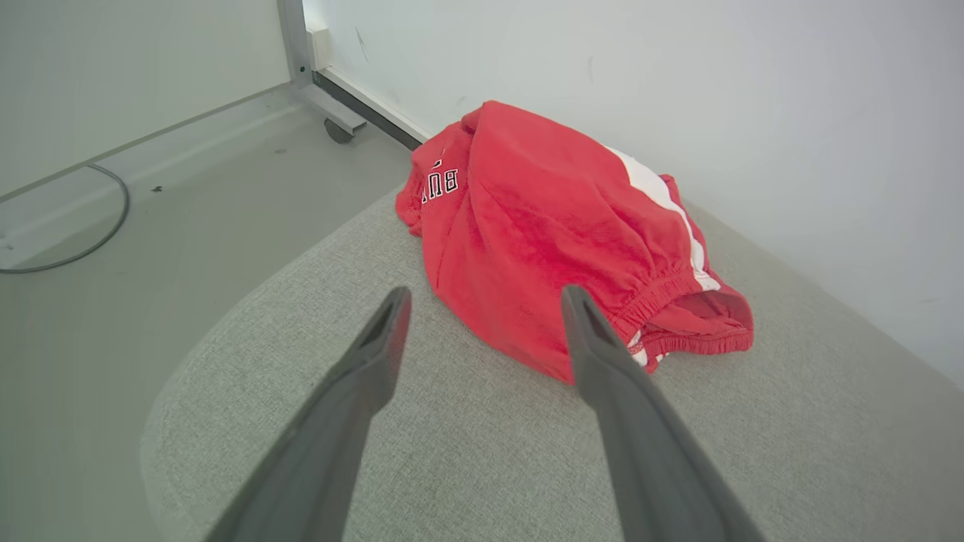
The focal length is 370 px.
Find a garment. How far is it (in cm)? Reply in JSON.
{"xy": [540, 213], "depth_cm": 24.6}
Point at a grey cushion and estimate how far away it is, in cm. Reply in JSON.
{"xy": [822, 415], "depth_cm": 29.8}
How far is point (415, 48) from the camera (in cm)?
69.7
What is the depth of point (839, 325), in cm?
38.5
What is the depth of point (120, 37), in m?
0.517
